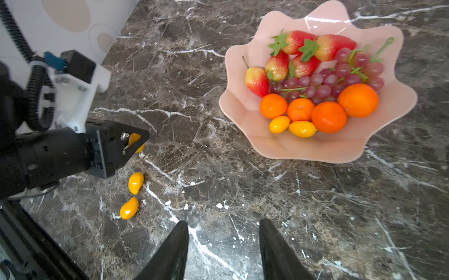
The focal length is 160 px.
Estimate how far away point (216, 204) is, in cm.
27.3
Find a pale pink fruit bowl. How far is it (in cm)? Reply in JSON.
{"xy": [339, 147], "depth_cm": 20.4}
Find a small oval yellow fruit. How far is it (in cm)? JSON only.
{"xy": [128, 210], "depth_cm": 29.4}
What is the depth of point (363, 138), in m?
0.199
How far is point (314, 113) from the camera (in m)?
0.229
